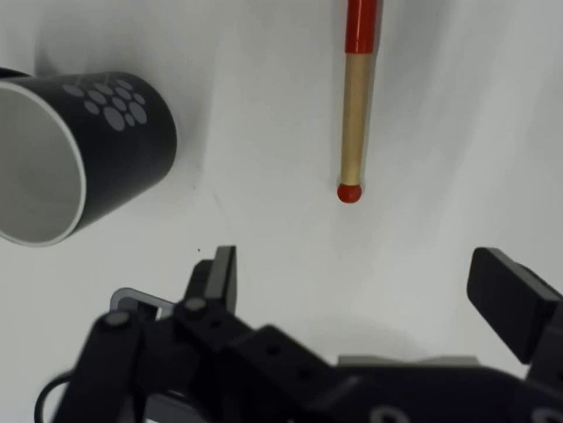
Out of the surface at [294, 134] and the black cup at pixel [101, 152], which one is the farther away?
surface at [294, 134]
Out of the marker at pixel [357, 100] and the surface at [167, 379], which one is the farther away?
marker at pixel [357, 100]
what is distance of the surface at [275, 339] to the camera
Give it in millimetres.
95
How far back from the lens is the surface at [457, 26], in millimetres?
229
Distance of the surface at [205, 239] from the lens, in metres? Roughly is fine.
0.31
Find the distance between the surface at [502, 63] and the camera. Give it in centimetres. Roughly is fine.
23
